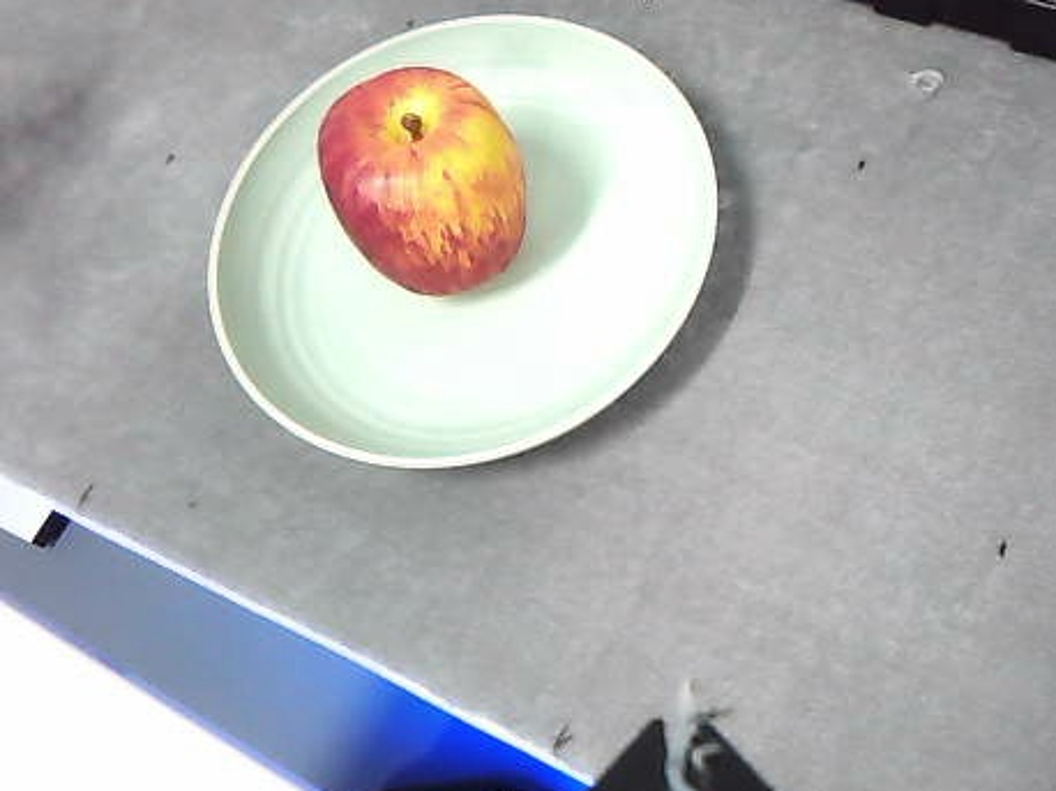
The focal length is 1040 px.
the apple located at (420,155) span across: 67 mm
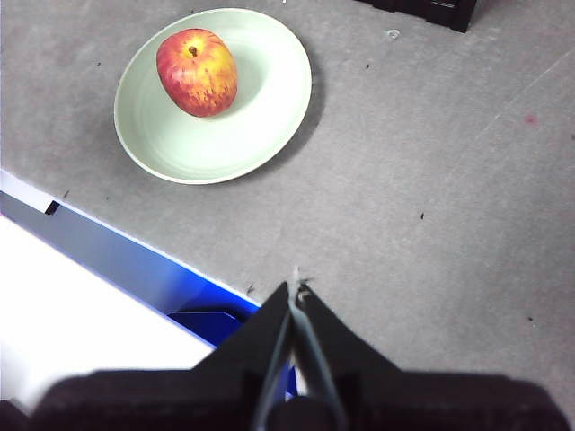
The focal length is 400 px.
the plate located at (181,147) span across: 200 mm
